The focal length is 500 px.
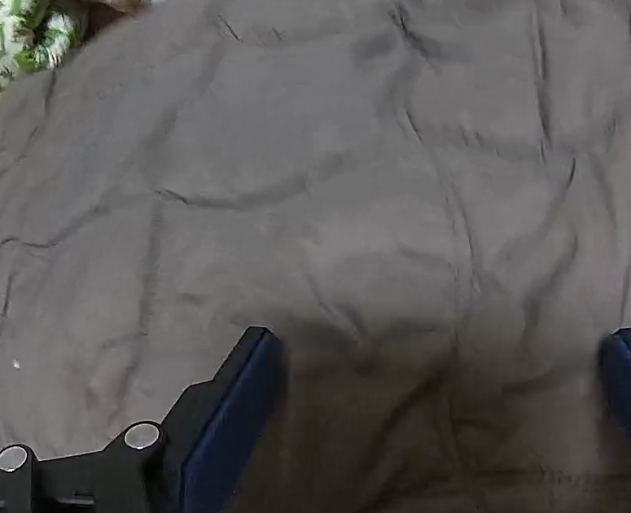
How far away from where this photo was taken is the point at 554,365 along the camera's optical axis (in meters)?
0.11

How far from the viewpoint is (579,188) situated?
124 millimetres

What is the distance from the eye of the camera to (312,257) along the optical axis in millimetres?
149

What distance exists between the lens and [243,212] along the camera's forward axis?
16.7 centimetres

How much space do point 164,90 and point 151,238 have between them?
82mm

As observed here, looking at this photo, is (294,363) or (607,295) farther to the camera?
(294,363)

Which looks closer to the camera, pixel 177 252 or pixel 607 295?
pixel 607 295

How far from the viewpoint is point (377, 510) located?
0.11m

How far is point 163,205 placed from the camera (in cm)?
18.4

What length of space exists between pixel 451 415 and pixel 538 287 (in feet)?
0.13

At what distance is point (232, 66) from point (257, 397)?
0.16 meters

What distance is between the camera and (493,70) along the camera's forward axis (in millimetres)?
161

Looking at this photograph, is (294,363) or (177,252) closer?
(294,363)

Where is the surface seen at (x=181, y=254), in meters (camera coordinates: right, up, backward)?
(-0.046, 0.000, -0.169)

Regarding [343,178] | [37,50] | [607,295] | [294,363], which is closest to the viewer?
[607,295]

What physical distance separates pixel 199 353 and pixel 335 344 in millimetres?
46

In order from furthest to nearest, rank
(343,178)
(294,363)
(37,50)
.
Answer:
(37,50) → (343,178) → (294,363)

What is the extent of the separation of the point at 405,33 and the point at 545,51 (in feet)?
0.20

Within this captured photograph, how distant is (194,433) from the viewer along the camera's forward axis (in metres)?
0.08

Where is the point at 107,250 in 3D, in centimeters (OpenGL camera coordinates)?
(-8.3, 0.0, -18.7)

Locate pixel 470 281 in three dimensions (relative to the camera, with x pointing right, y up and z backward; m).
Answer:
(0.040, -0.007, -0.126)

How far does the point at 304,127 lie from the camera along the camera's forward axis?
176mm

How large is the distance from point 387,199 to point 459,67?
0.06 m
